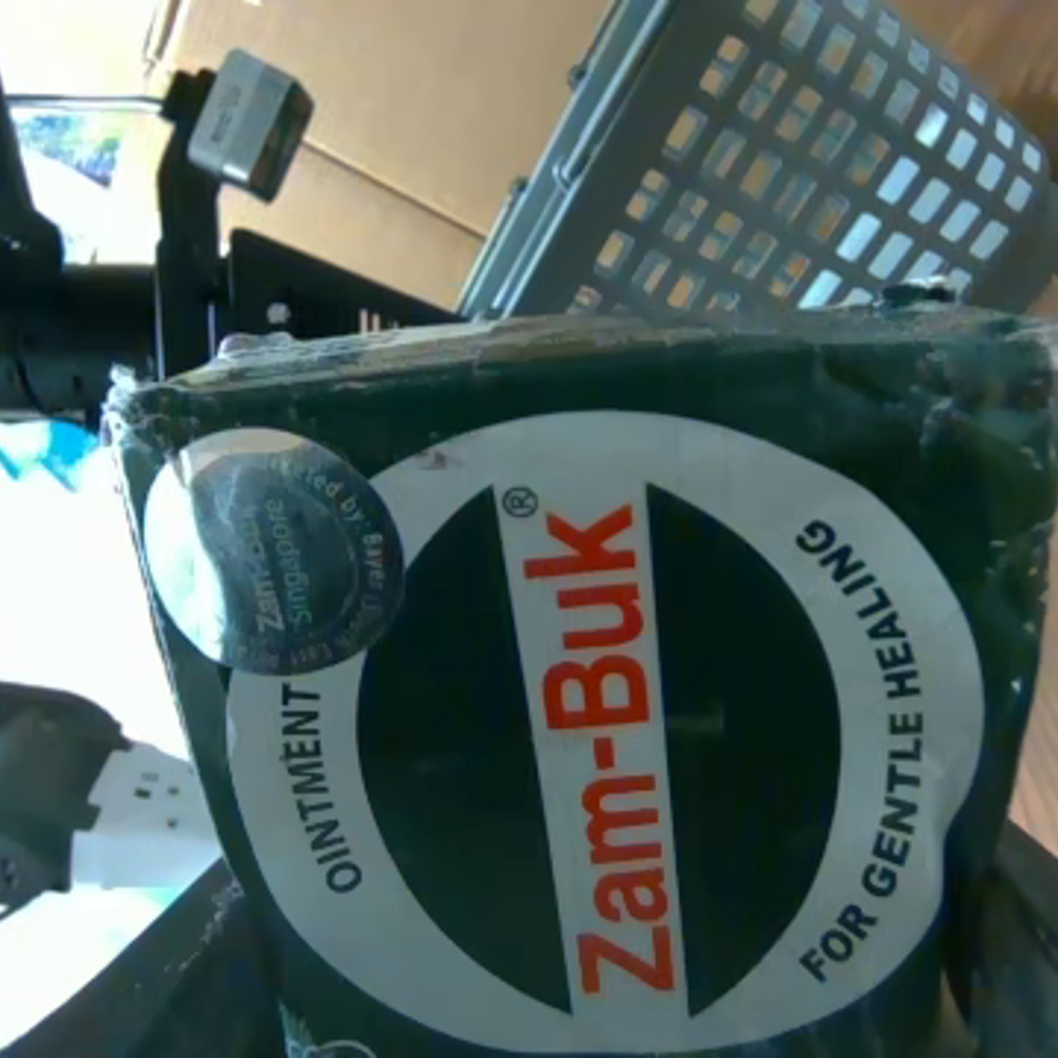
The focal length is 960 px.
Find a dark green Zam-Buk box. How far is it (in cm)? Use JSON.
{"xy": [598, 571], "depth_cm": 6.8}
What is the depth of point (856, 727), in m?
0.07
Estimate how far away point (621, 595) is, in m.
0.07
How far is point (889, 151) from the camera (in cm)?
50.8
